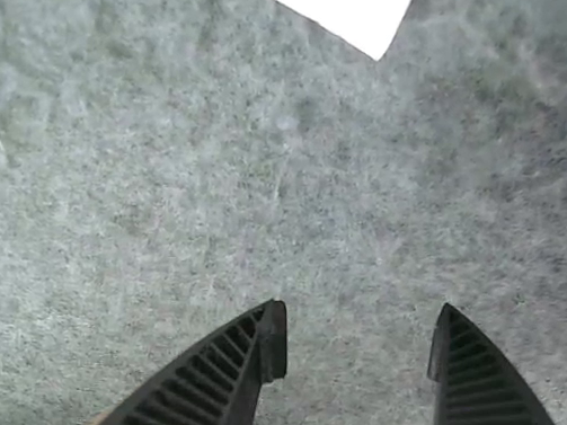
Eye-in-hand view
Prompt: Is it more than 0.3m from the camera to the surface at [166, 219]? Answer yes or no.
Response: No.

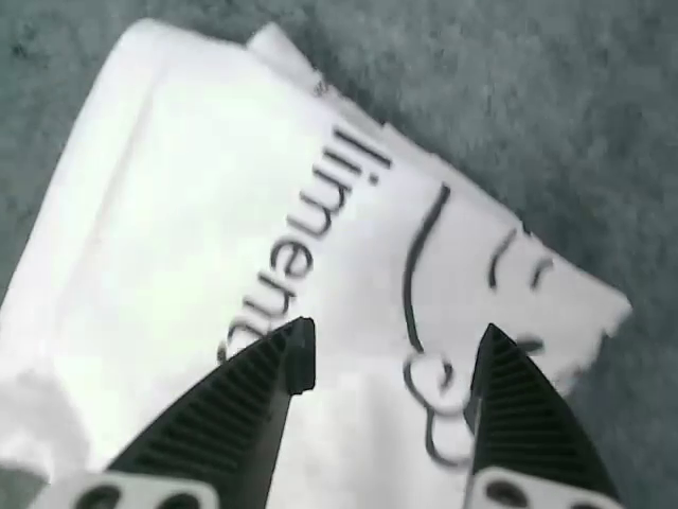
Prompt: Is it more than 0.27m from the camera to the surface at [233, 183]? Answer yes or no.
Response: No.

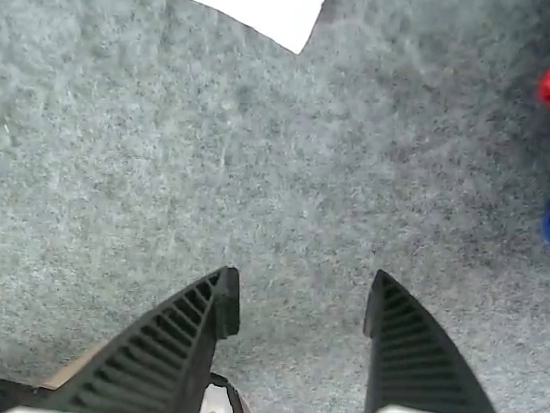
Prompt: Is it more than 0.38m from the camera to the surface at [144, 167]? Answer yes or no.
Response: No.

